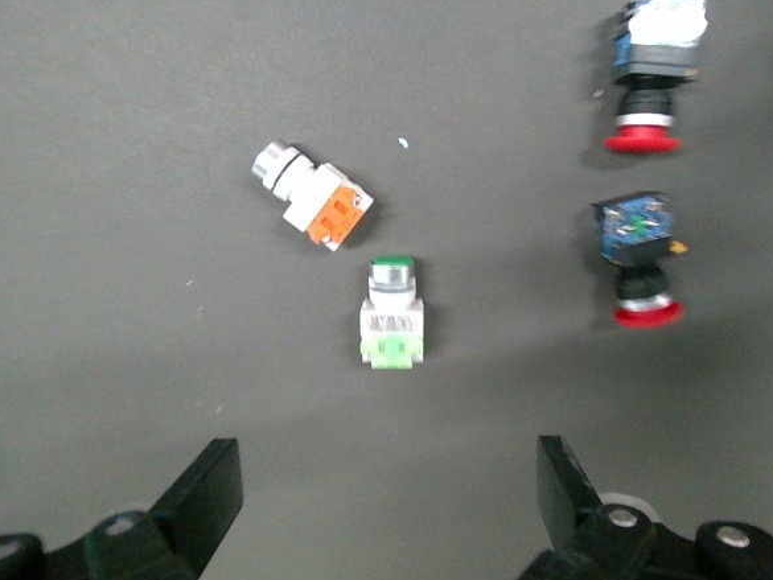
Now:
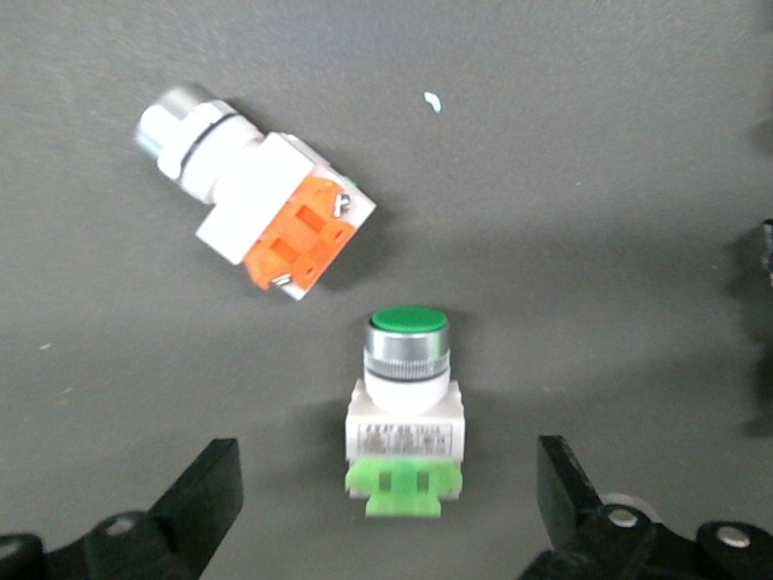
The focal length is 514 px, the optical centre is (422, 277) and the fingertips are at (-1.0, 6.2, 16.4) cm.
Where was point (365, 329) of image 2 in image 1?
[369, 267]
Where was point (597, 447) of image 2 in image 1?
[503, 336]
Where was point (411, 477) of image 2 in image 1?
[396, 345]
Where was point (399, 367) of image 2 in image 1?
[388, 284]
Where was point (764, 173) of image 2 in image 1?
[587, 178]
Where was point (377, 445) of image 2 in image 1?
[377, 327]
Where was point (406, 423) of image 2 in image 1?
[392, 315]
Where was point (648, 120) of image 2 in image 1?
[522, 150]
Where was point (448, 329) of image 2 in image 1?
[414, 266]
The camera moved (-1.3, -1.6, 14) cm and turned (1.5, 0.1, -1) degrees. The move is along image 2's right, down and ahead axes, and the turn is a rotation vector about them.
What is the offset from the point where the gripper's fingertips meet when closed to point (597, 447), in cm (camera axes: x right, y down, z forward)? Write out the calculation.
Same point in image 1: (503, 336)
Lens distortion: small
Corrected for the turn = (503, 336) rotated by (-1.5, -0.1, 1) degrees = (501, 351)
Shift in x = 501 - 597 = -96 px
Pixels from centre = 501 - 422 = 79 px
Depth = (focal length × move right - pixels from centre × move ahead) / shift = (514 × (-1.3) - 79 × 14) / (-96) = (-668.2 - 1106) / (-96) = -1774.2 / (-96) = 18.5 cm
Right of the camera = (x - centre x) × depth / focal length = (597 - 422) × 18.5 / 514 = 6.3 cm
Down from the camera = (y - centre y) × depth / focal length = (447 - 277) × 18.5 / 514 = 6.1 cm
From the fingertips = (right, down, depth) - fingertips = (6.3, 6.1, 18.5) - (-1.0, 6.2, 16.4) = (7.3, -0.1, 2.1) cm
Between the fingers? no
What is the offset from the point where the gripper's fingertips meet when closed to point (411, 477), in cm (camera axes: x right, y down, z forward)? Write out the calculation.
Same point in image 1: (396, 345)
Lens distortion: small
Corrected for the turn = (396, 345) rotated by (-1.5, -0.1, 1) degrees = (394, 358)
Shift in y = 358 - 477 = -119 px
Pixels from centre = 358 - 277 = 81 px
Depth = (focal length × move down - pixels from centre × move ahead) / shift = (514 × (-1.6) - 81 × 14) / (-119) = (-822.4 - 1134) / (-119) = -1956.4 / (-119) = 16.4 cm
Right of the camera = (x - centre x) × depth / focal length = (411 - 422) × 16.4 / 514 = -0.4 cm
Down from the camera = (y - centre y) × depth / focal length = (477 - 277) × 16.4 / 514 = 6.4 cm
From the fingertips = (right, down, depth) - fingertips = (-0.4, 6.4, 16.4) - (-1.0, 6.2, 16.4) = (0.6, 0.2, 0.0) cm
Between the fingers? yes
